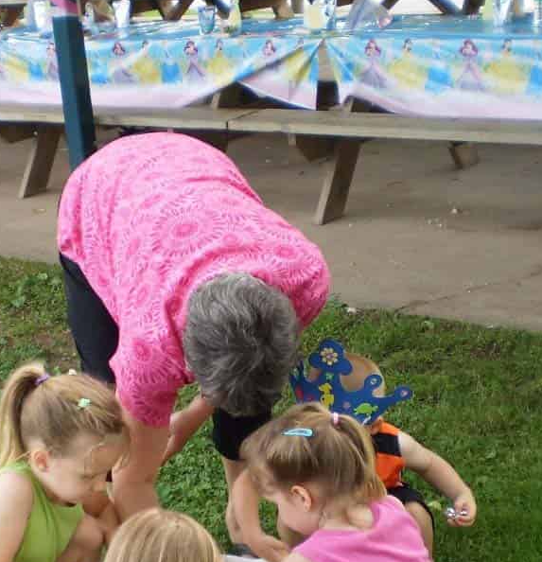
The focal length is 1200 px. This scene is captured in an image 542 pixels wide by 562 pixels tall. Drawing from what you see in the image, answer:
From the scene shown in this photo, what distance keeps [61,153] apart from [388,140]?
228cm

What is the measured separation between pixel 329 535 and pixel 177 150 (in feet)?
3.43

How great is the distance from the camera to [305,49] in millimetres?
6286

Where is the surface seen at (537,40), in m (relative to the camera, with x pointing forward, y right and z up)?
(5.49, 1.21, 1.09)

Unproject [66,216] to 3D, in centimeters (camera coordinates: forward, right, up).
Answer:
(306, -52, 16)

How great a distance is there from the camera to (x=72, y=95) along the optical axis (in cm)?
479

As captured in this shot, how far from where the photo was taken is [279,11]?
8.90 metres

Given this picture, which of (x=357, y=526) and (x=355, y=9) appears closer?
(x=357, y=526)

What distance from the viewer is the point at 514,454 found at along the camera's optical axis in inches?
141

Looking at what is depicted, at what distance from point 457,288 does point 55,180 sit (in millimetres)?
3424

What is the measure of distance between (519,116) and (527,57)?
0.27 meters

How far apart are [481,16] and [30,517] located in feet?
15.7

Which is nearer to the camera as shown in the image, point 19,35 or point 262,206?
point 262,206

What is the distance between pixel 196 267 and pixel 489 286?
2988mm

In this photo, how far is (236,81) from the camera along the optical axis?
657cm

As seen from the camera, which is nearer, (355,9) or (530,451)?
(530,451)

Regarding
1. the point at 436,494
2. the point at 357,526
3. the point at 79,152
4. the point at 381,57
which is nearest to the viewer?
the point at 357,526

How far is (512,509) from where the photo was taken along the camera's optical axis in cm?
325

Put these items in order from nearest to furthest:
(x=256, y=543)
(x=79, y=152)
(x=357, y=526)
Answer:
(x=357, y=526), (x=256, y=543), (x=79, y=152)

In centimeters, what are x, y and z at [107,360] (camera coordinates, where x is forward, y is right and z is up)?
(309, -42, -21)

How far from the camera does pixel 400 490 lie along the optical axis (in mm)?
2883

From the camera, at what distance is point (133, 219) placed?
2.63 metres

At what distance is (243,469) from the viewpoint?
9.76 feet
